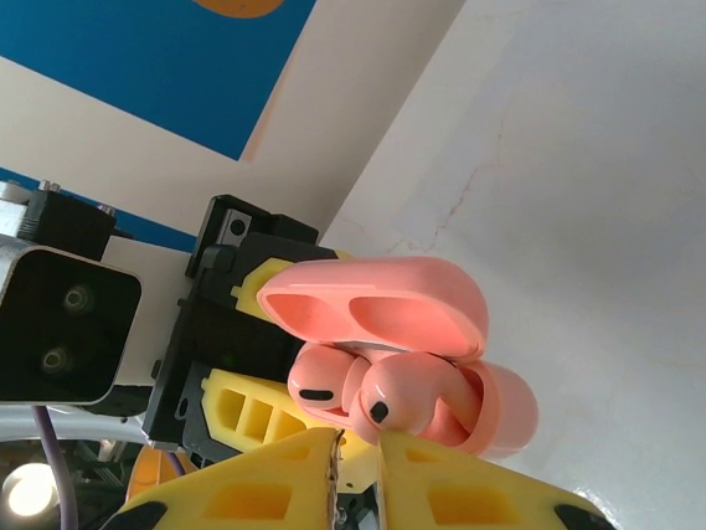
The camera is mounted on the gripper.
The range from the camera to pixel (482, 260) is 38 centimeters.
Weighing pixel (328, 193) against pixel (563, 186) for camera distance, the nearer is pixel (563, 186).
Pixel (191, 133) has a depth from the camera of 60 centimeters.
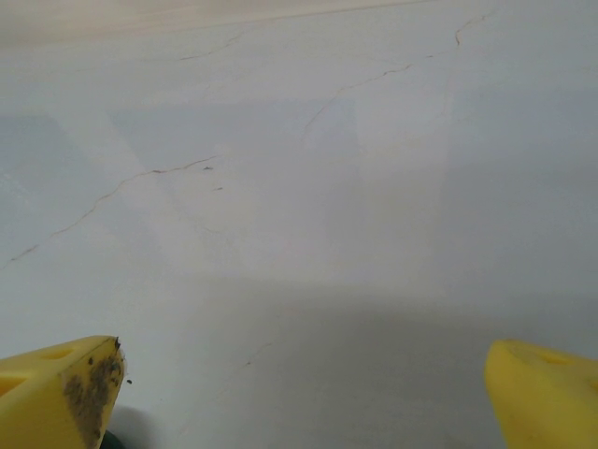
The range from the camera to pixel (188, 141) is 28 centimeters.
Weighing pixel (313, 248) against pixel (398, 141) for camera distance, the nearer is pixel (313, 248).
Pixel (315, 399) has a depth from the camera of 15 centimeters.
